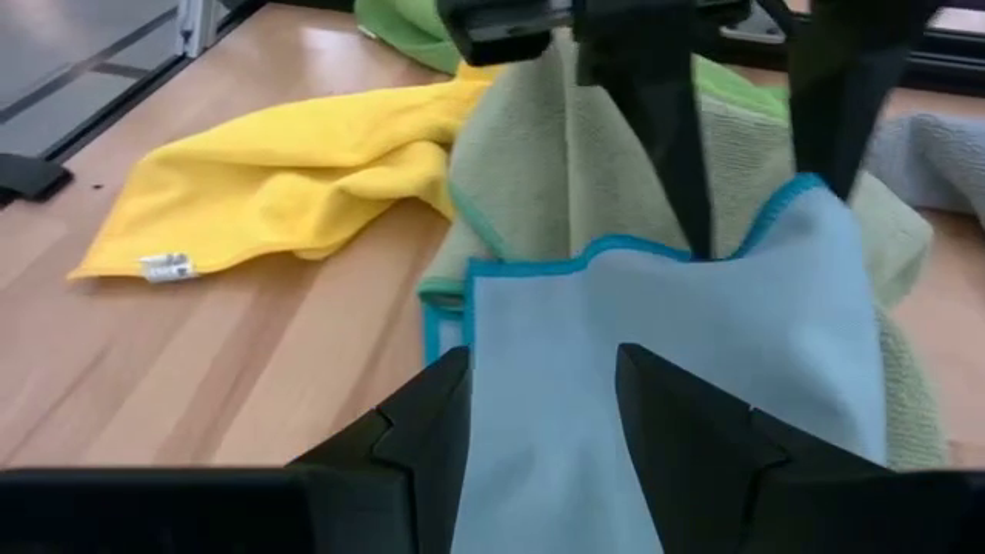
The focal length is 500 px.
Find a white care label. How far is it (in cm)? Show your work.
Location: (165, 268)
Endpoints: (141, 271), (192, 264)
Size in the image = sqrt((192 - 141)^2 + (271 - 264)^2) = 51 px
Real size ≈ 2.3 cm
Distance from the camera = focal length * real size / size in the image = 500 * 2.3 / 51 = 22.5 cm
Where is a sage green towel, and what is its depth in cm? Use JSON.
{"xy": [556, 186], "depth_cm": 22.1}
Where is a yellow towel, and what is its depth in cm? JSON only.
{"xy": [274, 183], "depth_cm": 26.7}
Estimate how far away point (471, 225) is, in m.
0.230
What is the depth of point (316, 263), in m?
0.252
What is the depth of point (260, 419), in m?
0.199
